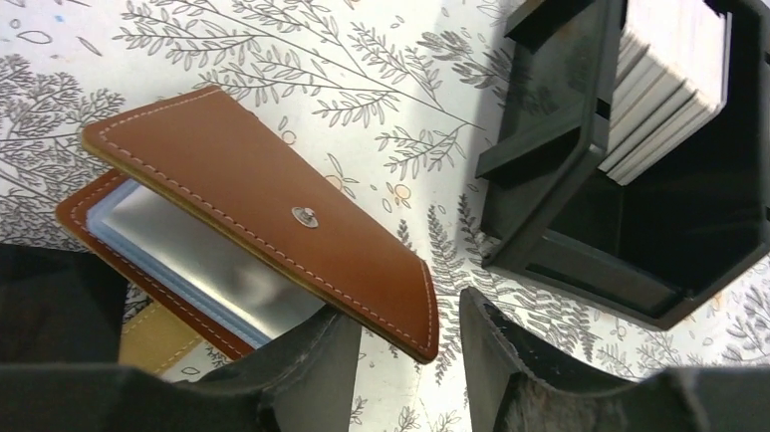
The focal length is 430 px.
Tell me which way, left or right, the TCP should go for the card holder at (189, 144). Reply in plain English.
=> From the hand's current position, the card holder at (189, 144) is to the left.
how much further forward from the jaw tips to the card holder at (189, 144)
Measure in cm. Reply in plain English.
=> Only counting the approach direction, the card holder at (189, 144) is forward of the fingertip plane by 1.4cm.
